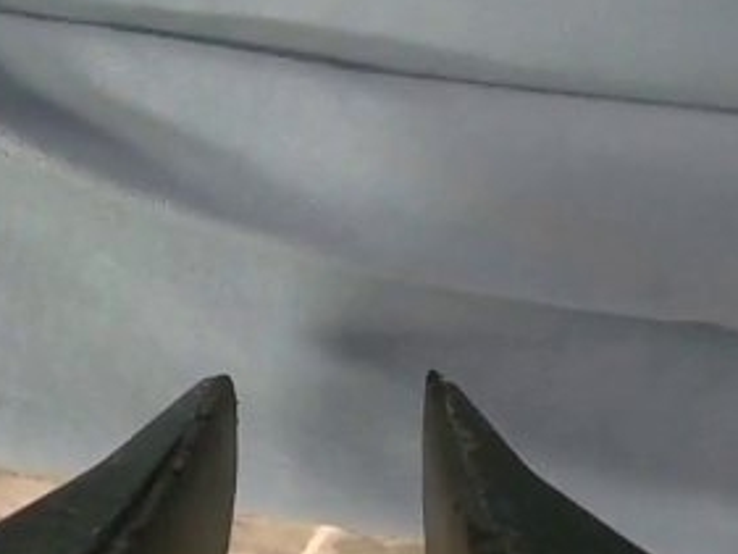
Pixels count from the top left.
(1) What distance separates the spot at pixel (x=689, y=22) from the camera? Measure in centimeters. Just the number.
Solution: 13.9
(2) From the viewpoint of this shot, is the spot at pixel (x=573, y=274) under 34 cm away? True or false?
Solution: true
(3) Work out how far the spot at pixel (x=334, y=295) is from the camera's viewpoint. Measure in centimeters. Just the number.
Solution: 16.7
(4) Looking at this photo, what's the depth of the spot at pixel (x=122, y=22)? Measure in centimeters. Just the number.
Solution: 15.8
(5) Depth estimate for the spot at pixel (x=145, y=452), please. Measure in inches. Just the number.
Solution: 4.4
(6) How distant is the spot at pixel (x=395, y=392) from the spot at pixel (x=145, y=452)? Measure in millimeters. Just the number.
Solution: 66
